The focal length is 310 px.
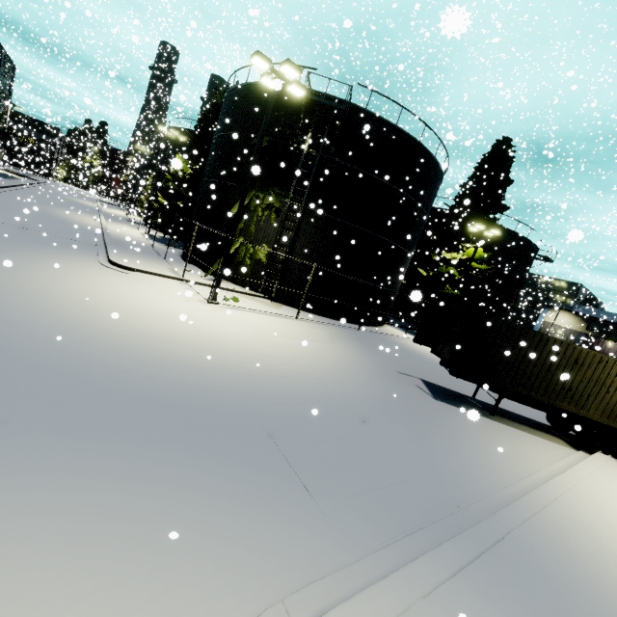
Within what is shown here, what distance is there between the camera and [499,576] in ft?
14.5

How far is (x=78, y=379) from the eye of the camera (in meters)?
5.87

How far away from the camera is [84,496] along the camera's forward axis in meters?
3.77

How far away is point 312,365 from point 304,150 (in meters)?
12.9

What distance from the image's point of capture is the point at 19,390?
5082 mm

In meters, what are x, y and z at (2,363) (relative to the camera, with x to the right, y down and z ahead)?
(-5.53, 1.00, 5.57)

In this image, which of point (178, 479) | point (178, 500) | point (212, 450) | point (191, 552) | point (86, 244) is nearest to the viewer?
point (191, 552)

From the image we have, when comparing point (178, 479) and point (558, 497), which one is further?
point (558, 497)

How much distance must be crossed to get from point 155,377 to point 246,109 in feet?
61.4

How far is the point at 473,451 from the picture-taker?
867 cm

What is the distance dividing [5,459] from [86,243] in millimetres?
17508

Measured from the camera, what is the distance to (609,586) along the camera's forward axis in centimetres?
497

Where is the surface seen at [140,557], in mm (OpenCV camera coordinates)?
(-1824, 2703, 3346)

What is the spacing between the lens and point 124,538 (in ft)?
11.4

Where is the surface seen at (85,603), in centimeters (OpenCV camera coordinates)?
(-205, 270, 283)

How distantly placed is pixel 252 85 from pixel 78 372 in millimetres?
19968

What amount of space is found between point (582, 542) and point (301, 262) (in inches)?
632

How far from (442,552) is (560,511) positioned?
4.25 meters

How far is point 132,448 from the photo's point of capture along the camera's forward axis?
4.71 meters

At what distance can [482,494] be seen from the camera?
266 inches

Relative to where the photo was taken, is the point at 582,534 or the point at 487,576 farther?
the point at 582,534

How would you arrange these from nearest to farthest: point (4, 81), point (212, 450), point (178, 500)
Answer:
1. point (178, 500)
2. point (212, 450)
3. point (4, 81)

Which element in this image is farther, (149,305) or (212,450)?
(149,305)
